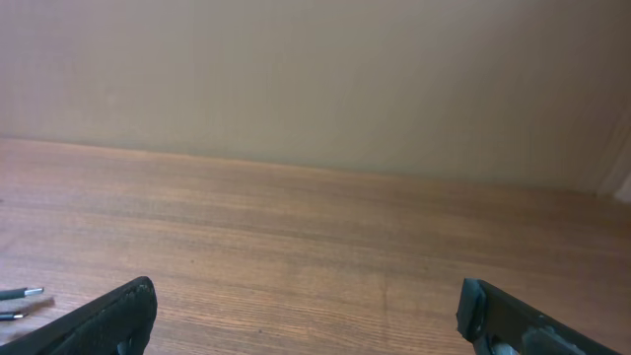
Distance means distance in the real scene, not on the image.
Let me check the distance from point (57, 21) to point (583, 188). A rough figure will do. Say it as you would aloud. one thousand eighteen millimetres
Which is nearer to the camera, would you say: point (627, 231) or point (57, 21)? point (627, 231)
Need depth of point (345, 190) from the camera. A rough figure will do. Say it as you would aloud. five hundred forty-nine millimetres
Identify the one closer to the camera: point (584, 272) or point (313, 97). point (584, 272)
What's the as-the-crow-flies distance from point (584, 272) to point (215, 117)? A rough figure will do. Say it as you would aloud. six hundred eighteen millimetres
